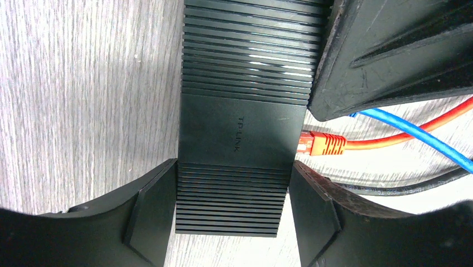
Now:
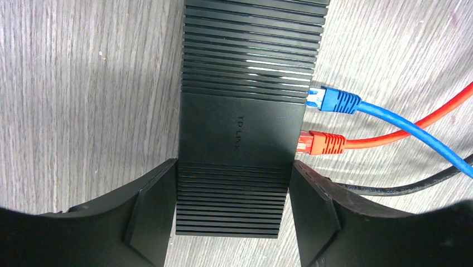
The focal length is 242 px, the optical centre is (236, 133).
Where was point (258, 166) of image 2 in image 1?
moved
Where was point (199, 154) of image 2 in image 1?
moved
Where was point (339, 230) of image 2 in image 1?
on the gripper
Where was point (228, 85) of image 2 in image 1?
moved
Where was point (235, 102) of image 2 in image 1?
moved
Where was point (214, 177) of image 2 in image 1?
moved
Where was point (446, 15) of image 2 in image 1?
out of view
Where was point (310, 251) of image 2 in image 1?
on the gripper
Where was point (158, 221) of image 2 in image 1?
on the gripper
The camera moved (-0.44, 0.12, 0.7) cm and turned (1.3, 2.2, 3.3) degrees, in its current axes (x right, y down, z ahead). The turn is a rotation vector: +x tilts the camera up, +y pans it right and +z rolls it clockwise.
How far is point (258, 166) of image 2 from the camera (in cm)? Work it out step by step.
Match in image 1: it moved, so can't triangulate
Estimated depth ≈ 13.6 cm
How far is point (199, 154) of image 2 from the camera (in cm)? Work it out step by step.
Match in image 1: it moved, so can't triangulate
Estimated depth ≈ 13.1 cm
